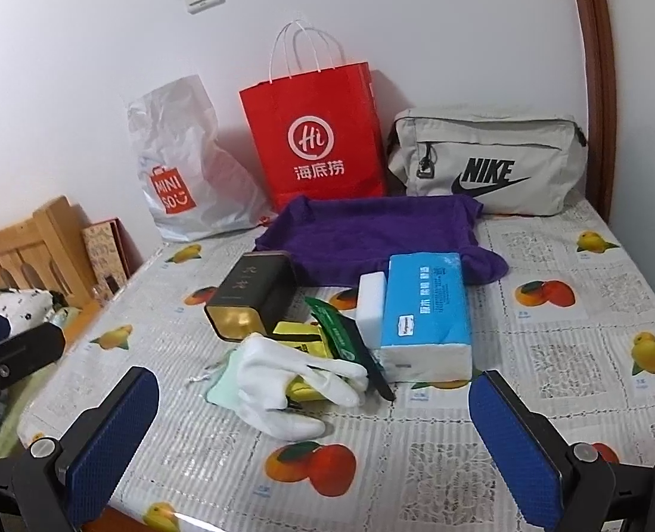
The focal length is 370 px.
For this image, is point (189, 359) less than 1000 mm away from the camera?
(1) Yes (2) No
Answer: (1)
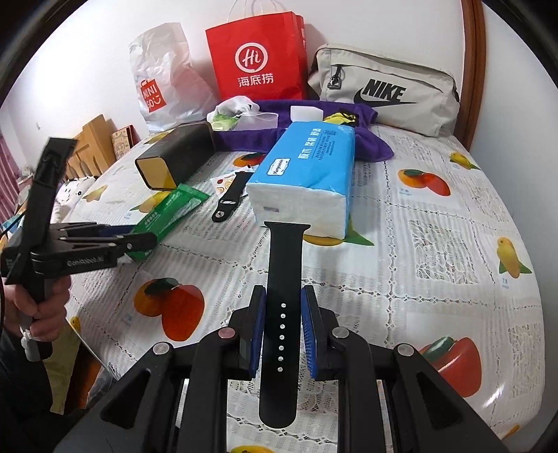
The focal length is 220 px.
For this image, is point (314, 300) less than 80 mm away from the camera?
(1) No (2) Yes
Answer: (1)
